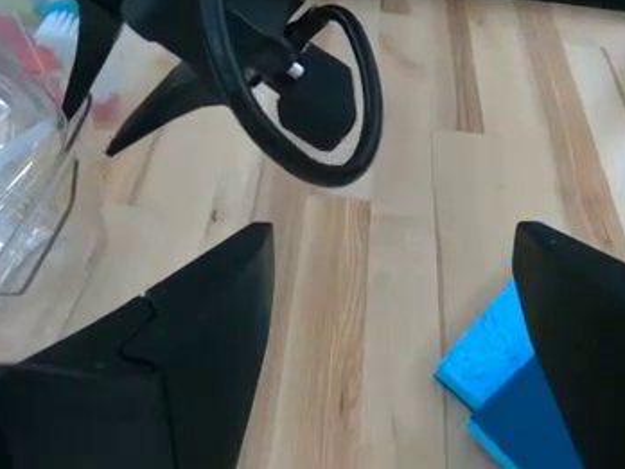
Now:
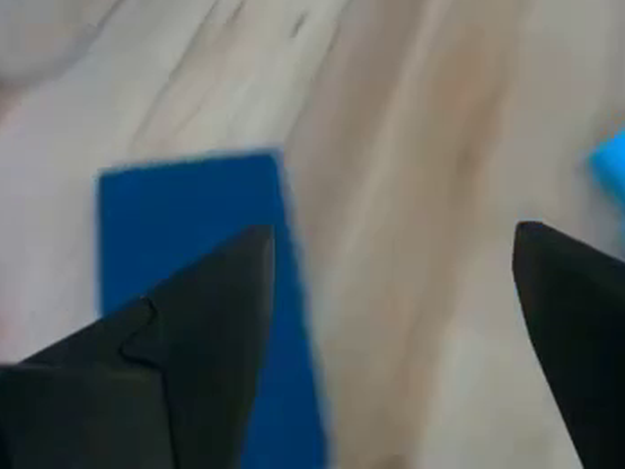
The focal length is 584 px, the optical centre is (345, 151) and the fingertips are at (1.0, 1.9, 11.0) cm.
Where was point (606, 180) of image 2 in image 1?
[448, 391]
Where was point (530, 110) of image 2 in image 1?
[384, 344]
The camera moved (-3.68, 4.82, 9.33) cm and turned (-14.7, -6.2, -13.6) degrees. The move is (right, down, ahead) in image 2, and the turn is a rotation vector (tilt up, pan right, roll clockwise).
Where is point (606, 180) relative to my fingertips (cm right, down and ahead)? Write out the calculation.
Match in image 1: (448, 391)
Lens distortion: small
With the camera's turn undone = (448, 391) rotated by (14.7, 6.2, 13.6) degrees = (465, 257)
Parallax in x = 465 - 606 = -141 px
Pixels from centre = 465 - 345 = 120 px
Depth = (focal length · move right - pixels from centre · move ahead) / parallax = (584 · (-3.68) - 120 · 9.33) / (-141) = (-2149.12 - 1119.6) / (-141) = -3268.72 / (-141) = 23.2 cm
Right of the camera = (x - centre x) · depth / focal length = (606 - 345) · 23.2 / 584 = 10.4 cm
Down from the camera = (y - centre y) · depth / focal length = (180 - 151) · 23.2 / 584 = 1.2 cm
From the fingertips = (right, down, depth) - fingertips = (10.4, 1.2, 23.2) - (1.0, 1.9, 11.0) = (9.4, -0.7, 12.2) cm
Between the fingers? no
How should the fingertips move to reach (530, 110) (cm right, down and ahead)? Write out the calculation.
Match in image 1: (384, 344)
Lens distortion: small
With the camera's turn undone = (384, 344) rotated by (14.7, 6.2, 13.6) degrees = (417, 201)
Parallax in x = 417 - 530 = -113 px
Pixels from centre = 417 - 345 = 72 px
Depth = (focal length · move right - pixels from centre · move ahead) / parallax = (584 · (-3.68) - 72 · 9.33) / (-113) = (-2149.12 - 671.76) / (-113) = -2820.88 / (-113) = 25.0 cm
Right of the camera = (x - centre x) · depth / focal length = (530 - 345) · 25.0 / 584 = 7.9 cm
Down from the camera = (y - centre y) · depth / focal length = (110 - 151) · 25.0 / 584 = -1.8 cm
From the fingertips = (right, down, depth) - fingertips = (7.9, -1.8, 25.0) - (1.0, 1.9, 11.0) = (6.9, -3.7, 14.0) cm
Between the fingers? no
